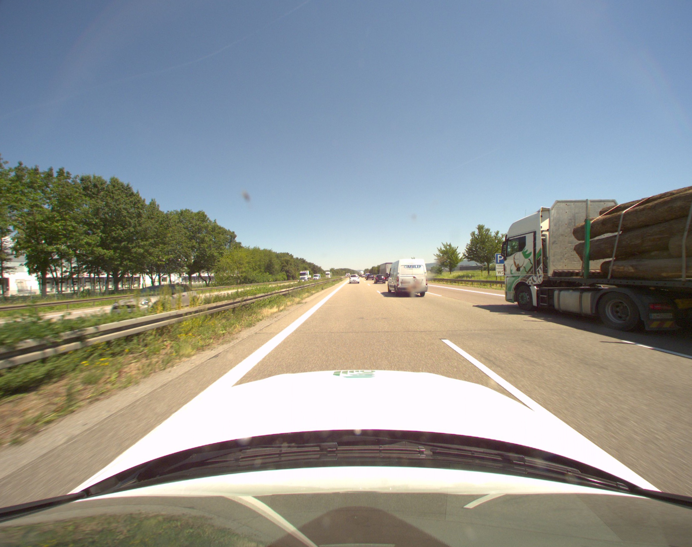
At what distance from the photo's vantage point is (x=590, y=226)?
7.96 m

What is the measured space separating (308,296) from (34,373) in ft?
47.2

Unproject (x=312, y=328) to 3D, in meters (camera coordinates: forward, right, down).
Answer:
(7.30, -1.07, 1.56)

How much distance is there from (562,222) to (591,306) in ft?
8.94

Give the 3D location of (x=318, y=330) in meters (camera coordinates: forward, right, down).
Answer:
(7.02, -0.88, 1.56)

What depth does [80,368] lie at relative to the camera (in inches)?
154

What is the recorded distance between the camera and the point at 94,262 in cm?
4387

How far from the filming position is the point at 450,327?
7109 mm

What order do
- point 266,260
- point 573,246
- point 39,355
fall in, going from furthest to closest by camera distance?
point 266,260
point 573,246
point 39,355

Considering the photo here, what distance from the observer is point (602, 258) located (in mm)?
7996

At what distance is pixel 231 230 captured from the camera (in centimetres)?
7628

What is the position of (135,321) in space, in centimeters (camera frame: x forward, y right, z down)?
(506, -421, 96)

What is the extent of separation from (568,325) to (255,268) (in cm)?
7839

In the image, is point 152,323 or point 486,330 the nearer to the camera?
point 152,323

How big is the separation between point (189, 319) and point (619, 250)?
11.1 m

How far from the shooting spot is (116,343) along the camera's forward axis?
15.5 feet

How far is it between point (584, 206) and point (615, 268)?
211 cm

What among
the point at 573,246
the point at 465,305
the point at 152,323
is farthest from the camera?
the point at 465,305

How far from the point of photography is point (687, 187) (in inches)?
241

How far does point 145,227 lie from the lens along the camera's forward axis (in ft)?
134

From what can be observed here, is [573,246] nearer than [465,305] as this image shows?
Yes

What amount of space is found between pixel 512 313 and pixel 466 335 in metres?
4.52

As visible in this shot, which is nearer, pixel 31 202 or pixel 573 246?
pixel 573 246
